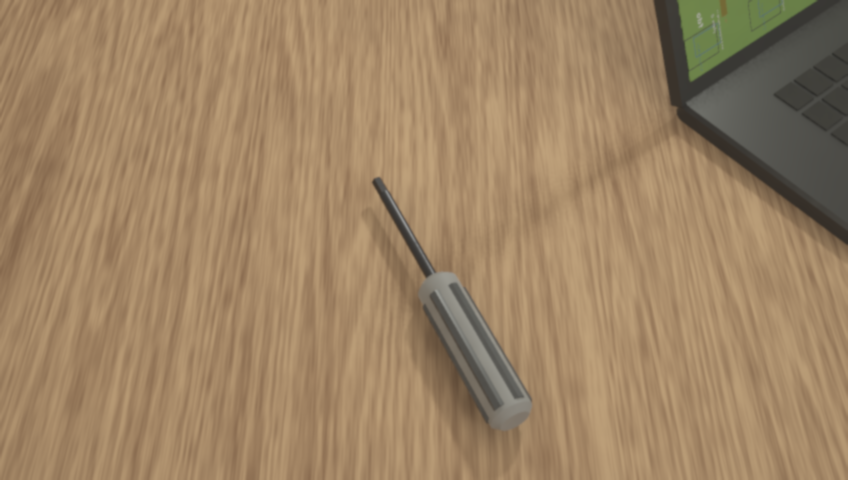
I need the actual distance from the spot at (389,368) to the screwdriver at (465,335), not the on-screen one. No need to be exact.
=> 38mm
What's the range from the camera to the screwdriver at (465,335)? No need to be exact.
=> 399mm
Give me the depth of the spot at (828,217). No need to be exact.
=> 467mm
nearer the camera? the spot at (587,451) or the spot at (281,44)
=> the spot at (587,451)
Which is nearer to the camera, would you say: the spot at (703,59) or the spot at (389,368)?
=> the spot at (389,368)
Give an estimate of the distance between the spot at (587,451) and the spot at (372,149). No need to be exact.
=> 194mm
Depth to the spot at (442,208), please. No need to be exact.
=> 467mm
